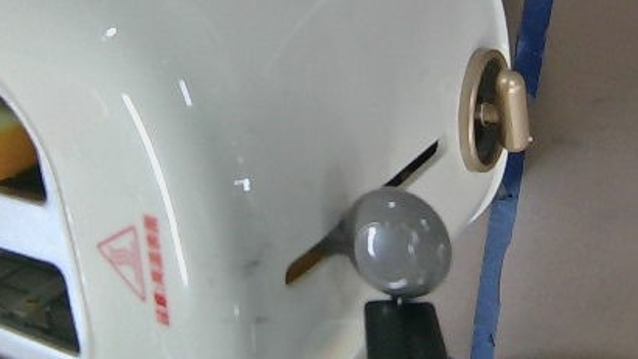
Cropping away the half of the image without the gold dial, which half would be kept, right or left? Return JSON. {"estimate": "right"}
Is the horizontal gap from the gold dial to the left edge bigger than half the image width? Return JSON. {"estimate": "yes"}
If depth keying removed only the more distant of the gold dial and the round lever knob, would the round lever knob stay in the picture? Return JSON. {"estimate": "yes"}
